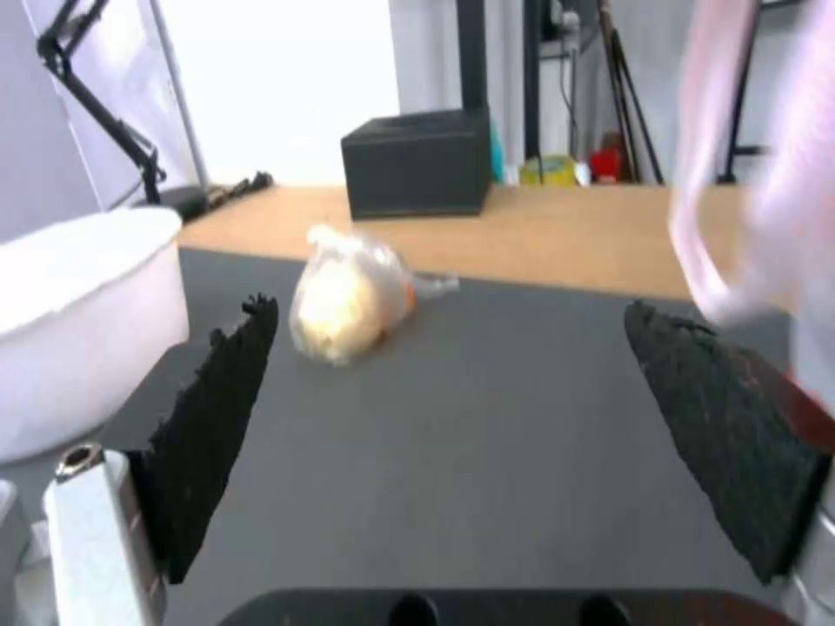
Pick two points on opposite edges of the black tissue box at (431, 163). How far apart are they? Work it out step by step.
Real size ≈ 21.2 cm
Edge pixels: (345, 167), (491, 161)
Apparent size = sqrt((491 - 345)^2 + (167 - 161)^2) = 146 px
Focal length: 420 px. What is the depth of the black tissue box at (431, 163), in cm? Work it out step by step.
Distance = focal length * real size / apparent size = 420 * 21.2 / 146 = 61.0 cm
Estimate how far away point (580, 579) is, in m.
0.203
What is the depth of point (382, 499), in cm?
25.5
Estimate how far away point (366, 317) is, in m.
0.360
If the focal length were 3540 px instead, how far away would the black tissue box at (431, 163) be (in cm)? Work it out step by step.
Distance = focal length * real size / apparent size = 3540 * 21.2 / 146 = 514.0 cm
